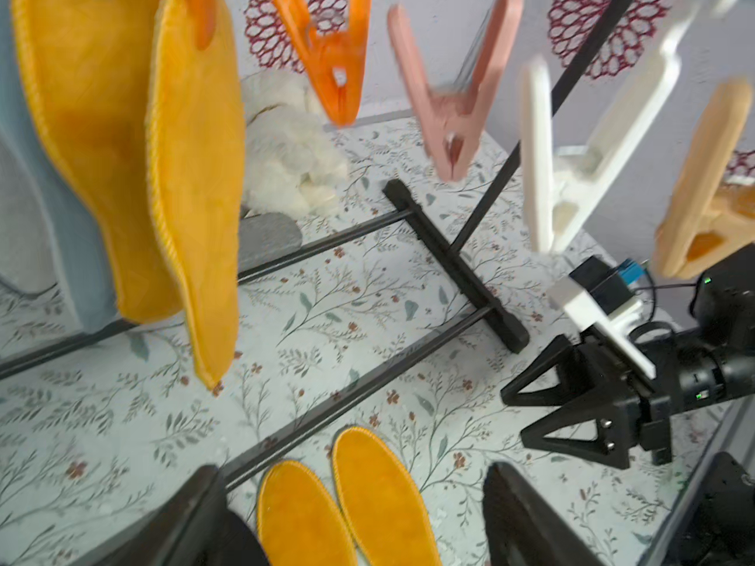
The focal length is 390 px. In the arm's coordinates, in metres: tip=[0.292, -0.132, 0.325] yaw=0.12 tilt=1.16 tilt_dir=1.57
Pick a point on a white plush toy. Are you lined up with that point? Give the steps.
White plush toy: pixel (296, 167)
Going straight down, the gripper lands at: (270, 563)
Error right in the picture ≈ -0.029 m (as if seen from straight overhead; perspective puts the point's pixel right of the landing spot)
Error up in the picture ≈ 0.384 m
Picture right, in the arm's axes = (cos(yaw), sin(yaw)) = (cos(0.12), sin(0.12)) = (0.993, 0.120)
Picture up, in the arm's axes = (-sin(yaw), cos(yaw)) = (-0.120, 0.993)
Move = error right × picture right + error up × picture up = -0.029 × (0.993, 0.120) + 0.384 × (-0.120, 0.993) = (-0.075, 0.378) m
Goal = tip + move = (0.292, -0.132) + (-0.075, 0.378) = (0.217, 0.246) m
Distance to move = √((-0.075)² + 0.378²) = 0.385 m
Lined up (within 0.02 m)? 0.385 ≥ 0.02, so no
